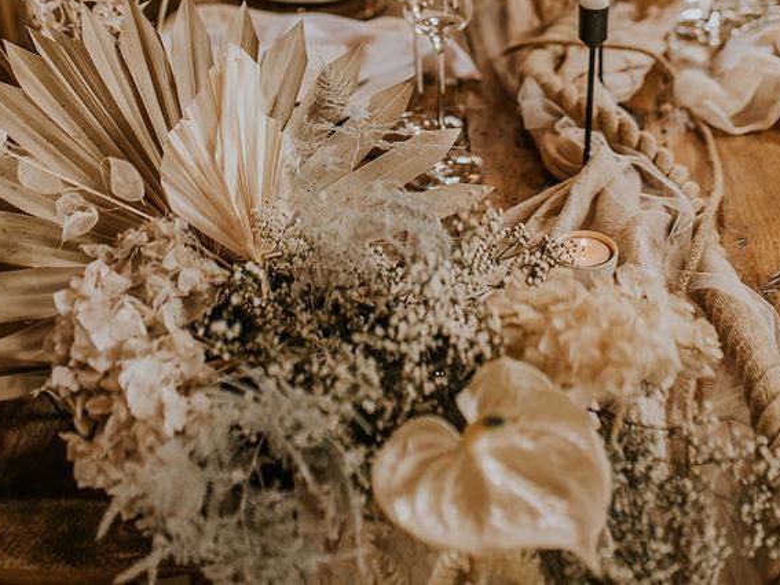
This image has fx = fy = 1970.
> Can you tell how far the black candlestick holder at (594,62) is from the camera in millimeters?
1335 mm
> What's the camera's distance to the surface at (560,379) in millimeters?
1073 mm
> I'd like the distance from the camera to the surface at (519,406). Measure in millimeters.
1049 mm
> How far is the surface at (766,167) from me, looking through this camera in millimeters?
1424 mm
